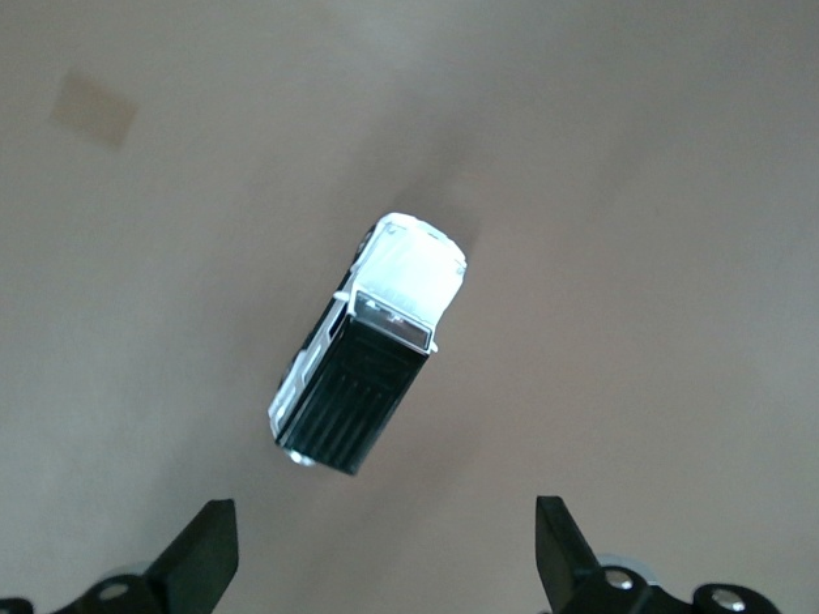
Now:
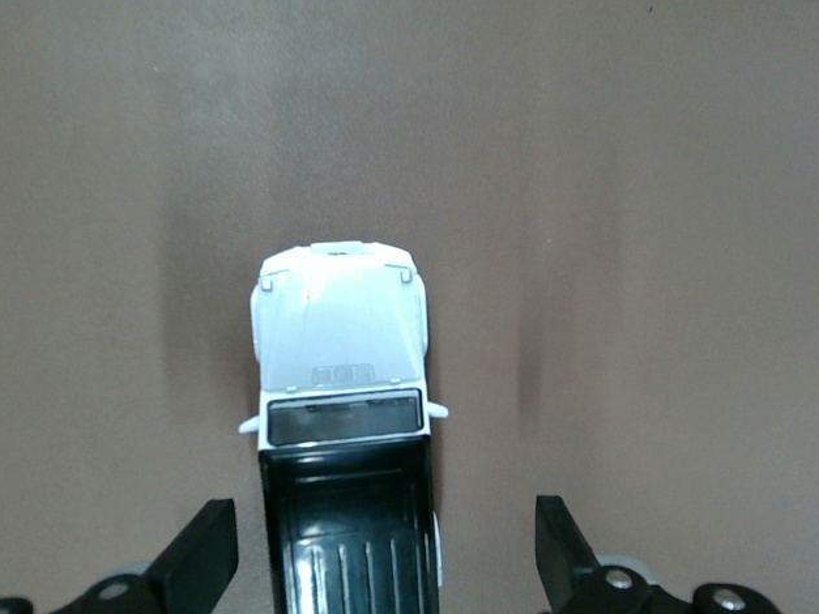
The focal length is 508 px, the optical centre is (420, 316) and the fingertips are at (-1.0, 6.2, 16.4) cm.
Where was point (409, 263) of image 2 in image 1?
[464, 263]
